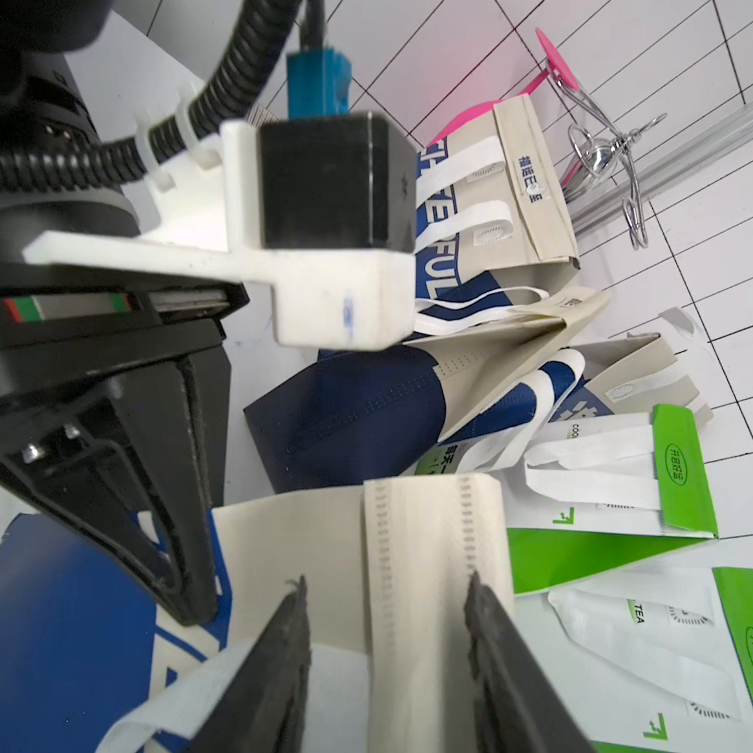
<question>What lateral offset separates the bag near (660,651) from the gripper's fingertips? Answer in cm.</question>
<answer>20.7 cm to the right</answer>
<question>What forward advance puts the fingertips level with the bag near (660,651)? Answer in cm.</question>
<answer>14.3 cm</answer>
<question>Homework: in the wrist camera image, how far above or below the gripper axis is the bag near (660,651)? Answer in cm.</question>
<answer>24.1 cm down</answer>
